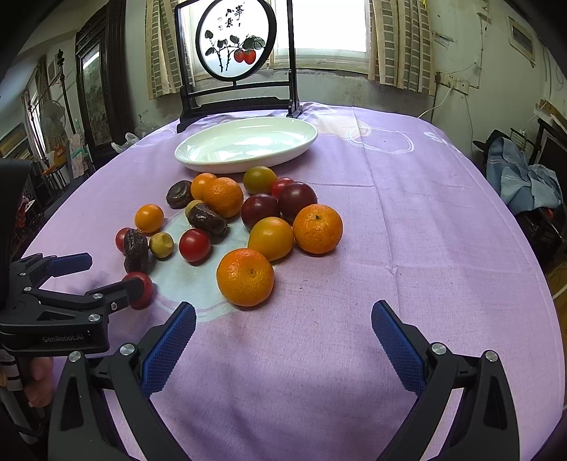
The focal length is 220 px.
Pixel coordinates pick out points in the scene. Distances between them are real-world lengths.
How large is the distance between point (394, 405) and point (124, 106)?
1941 millimetres

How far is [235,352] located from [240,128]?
0.45m

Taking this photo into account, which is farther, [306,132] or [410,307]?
[306,132]

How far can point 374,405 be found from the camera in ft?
0.33

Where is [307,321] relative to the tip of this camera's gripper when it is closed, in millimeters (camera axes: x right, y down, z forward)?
(16, 21, 20)

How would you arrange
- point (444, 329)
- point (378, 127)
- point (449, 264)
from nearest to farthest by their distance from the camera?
point (444, 329)
point (449, 264)
point (378, 127)

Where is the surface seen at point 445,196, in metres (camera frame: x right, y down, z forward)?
(0.234, -0.066, 0.251)

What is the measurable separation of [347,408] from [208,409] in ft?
0.29

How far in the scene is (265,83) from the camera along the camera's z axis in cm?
47.4

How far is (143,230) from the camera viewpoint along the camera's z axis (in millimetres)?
221

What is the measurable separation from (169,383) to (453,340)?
21.3cm

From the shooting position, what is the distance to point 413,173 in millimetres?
295

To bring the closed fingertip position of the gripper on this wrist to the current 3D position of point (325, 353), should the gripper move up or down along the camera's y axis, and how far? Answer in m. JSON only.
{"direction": "down", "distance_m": 0.038}

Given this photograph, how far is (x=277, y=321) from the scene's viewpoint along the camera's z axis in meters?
0.15

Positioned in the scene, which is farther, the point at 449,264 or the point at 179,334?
the point at 449,264

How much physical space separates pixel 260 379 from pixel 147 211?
0.21 meters

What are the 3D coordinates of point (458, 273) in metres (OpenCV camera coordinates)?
(0.168, 0.031, 0.161)

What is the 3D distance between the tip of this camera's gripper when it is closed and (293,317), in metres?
0.03

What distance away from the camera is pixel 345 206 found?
245 mm

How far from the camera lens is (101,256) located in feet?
0.67

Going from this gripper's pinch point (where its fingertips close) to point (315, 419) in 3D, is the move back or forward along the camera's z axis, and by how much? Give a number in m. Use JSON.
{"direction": "back", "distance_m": 0.030}

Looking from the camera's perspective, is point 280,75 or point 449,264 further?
point 280,75

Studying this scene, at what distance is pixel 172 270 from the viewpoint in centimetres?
18.9

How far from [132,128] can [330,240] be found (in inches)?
72.21

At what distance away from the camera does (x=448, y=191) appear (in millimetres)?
260

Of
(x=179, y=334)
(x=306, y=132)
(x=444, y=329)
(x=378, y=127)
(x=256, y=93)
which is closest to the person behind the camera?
(x=179, y=334)

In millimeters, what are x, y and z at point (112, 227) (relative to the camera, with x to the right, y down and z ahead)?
(-249, -20, 244)
